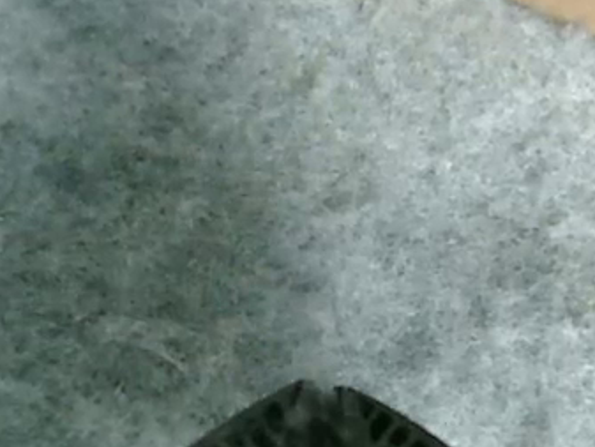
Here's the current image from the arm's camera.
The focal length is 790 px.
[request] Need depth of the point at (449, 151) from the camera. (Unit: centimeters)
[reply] 17.8 centimeters
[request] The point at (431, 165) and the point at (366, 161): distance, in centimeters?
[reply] 1.5 centimeters
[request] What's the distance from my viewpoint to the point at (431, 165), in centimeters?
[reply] 17.7 centimeters
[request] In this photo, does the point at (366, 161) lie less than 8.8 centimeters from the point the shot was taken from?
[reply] no
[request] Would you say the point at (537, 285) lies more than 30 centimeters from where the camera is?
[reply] no
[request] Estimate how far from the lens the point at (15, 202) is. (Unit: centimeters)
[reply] 17.1 centimeters
